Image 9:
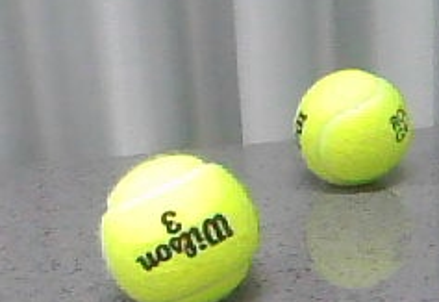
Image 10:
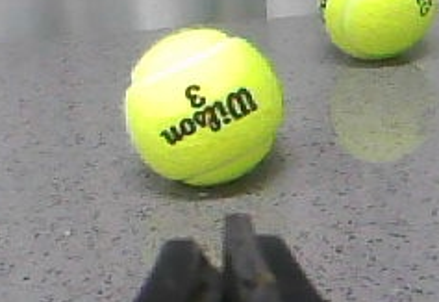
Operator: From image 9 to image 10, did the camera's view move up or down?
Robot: Down.
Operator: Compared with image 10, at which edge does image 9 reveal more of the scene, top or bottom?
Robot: Top.
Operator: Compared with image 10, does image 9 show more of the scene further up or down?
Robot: Up.
